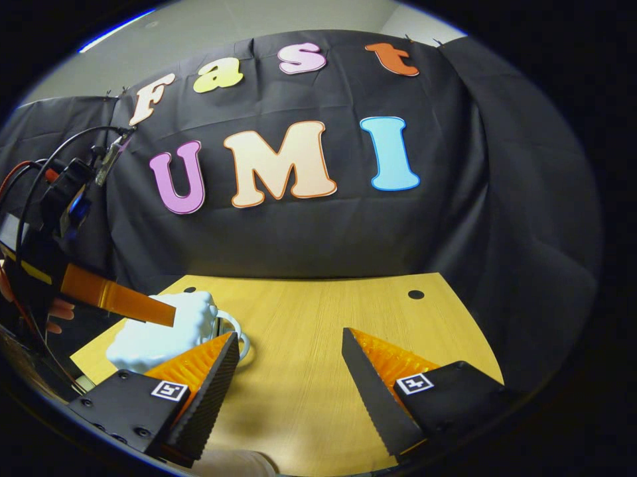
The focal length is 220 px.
**Question:** I'm trying to tell which is farther from the camera, point (x=431, y=342) or point (x=226, y=282).
**Answer:** point (x=226, y=282)

**Question:** Point (x=149, y=277) is how far from point (x=171, y=171)?
**Answer:** approx. 67 centimeters

**Question:** Camera-wise, point (x=319, y=352) or point (x=199, y=265), which is closer?
**Answer:** point (x=319, y=352)

**Question:** Please report the distance between the lens and point (x=372, y=188).
**Answer:** approx. 71 centimeters

**Question:** Depth to point (x=171, y=171), please.
**Answer:** approx. 73 centimeters

**Question:** Looking at this photo, what's the depth of point (x=149, y=277)?
**Answer:** approx. 88 centimeters

**Question:** Point (x=199, y=265) and point (x=431, y=342): distance?
**Answer:** approx. 94 centimeters

